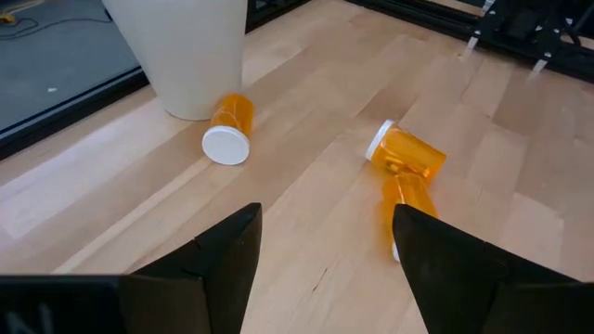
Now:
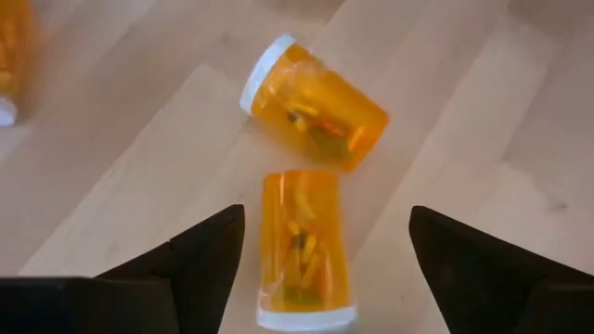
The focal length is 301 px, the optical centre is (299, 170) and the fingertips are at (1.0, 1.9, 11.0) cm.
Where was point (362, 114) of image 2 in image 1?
[431, 156]
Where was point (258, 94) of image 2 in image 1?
[375, 149]
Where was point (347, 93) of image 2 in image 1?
[420, 147]
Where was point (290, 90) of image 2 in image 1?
[392, 146]
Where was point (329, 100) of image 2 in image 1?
[412, 150]
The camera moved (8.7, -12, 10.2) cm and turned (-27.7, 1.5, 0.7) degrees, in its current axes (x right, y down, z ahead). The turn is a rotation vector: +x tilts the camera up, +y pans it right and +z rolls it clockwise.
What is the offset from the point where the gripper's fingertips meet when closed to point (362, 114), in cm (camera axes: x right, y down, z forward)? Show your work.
In image 1: (431, 156)
Lens distortion: small
Corrected for the turn = (431, 156) rotated by (27.7, -1.5, -0.7) degrees = (440, -7)
Disparity in y = -7 - 114 = -121 px
Pixels from centre = -7 - 170 = -177 px
Depth = (focal length · move down - pixels from centre · move ahead) / disparity = (301 · (-12) - (-177) · 10.2) / (-121) = (-3612 - (-1805.4)) / (-121) = -1806.6 / (-121) = 14.9 cm
Right of the camera = (x - centre x) · depth / focal length = (362 - 299) · 14.9 / 301 = 3.1 cm
Down from the camera = (y - centre y) · depth / focal length = (114 - 170) · 14.9 / 301 = -2.8 cm
From the fingertips = (right, down, depth) - fingertips = (3.1, -2.8, 14.9) - (1.0, 1.9, 11.0) = (2.1, -4.7, 3.9) cm
Would closing now pinch that exact spot? no
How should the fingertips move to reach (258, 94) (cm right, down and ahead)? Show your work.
In image 1: (375, 149)
Lens distortion: small
Corrected for the turn = (375, 149) rotated by (27.7, -1.5, -0.7) degrees = (378, -16)
Disparity in x = 378 - 258 = 120 px
Pixels from centre = 378 - 299 = 79 px
Depth = (focal length · move right - pixels from centre · move ahead) / disparity = (301 · 8.7 - 79 · 10.2) / 120 = (2618.7 - 805.8) / 120 = 1812.9 / 120 = 15.1 cm
Right of the camera = (x - centre x) · depth / focal length = (258 - 299) · 15.1 / 301 = -2.1 cm
Down from the camera = (y - centre y) · depth / focal length = (94 - 170) · 15.1 / 301 = -3.8 cm
From the fingertips = (right, down, depth) - fingertips = (-2.1, -3.8, 15.1) - (1.0, 1.9, 11.0) = (-3.1, -5.7, 4.1) cm
Would closing now pinch that exact spot? no
